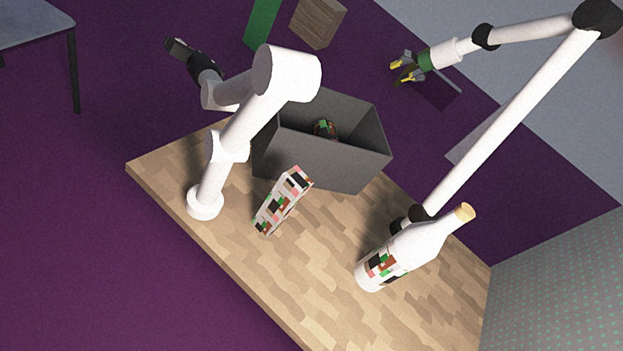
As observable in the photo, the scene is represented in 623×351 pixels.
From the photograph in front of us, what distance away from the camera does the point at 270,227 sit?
2.116 ft

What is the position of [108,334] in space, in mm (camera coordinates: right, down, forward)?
(-671, 524, 1043)

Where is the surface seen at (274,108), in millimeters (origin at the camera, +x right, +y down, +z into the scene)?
(-44, -81, 382)

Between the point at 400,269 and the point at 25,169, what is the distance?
1435 millimetres

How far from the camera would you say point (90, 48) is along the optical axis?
1.735 metres

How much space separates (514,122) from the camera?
625mm

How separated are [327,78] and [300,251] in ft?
7.496

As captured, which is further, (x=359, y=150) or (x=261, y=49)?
(x=359, y=150)

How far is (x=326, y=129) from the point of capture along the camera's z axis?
84.1 centimetres

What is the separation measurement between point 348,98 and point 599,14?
50.4cm

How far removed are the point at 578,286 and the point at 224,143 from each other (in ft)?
2.500

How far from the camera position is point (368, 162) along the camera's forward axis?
2.528 feet

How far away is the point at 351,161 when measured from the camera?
29.92 inches

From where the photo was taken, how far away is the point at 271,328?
1.288m

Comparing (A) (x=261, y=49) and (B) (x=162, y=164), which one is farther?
(B) (x=162, y=164)

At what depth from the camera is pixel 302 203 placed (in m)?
0.778

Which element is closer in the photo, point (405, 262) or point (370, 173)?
point (405, 262)
